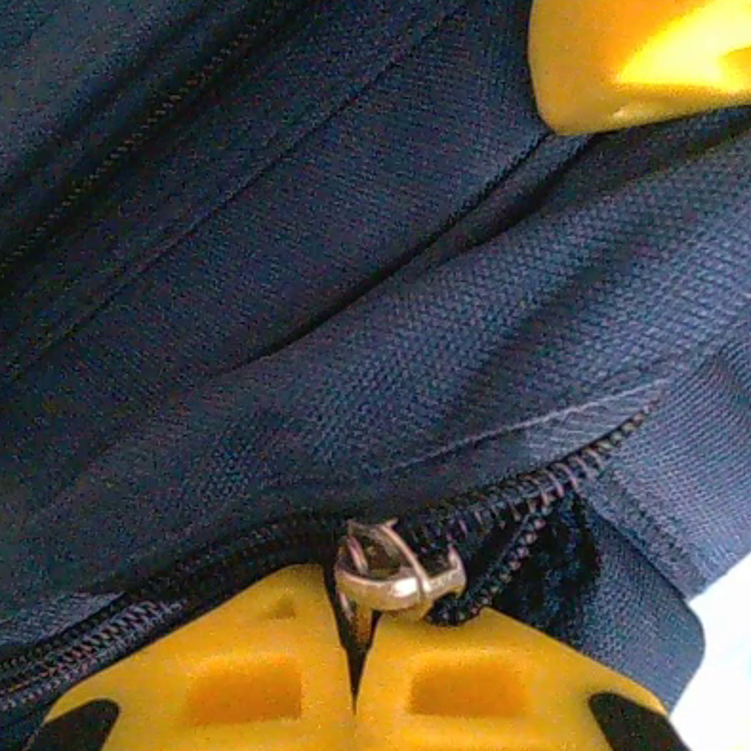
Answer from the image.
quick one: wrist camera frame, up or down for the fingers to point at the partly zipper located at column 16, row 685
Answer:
Down.
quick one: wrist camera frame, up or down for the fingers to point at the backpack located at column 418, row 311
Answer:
Up.
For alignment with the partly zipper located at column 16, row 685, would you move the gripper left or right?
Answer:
Left.
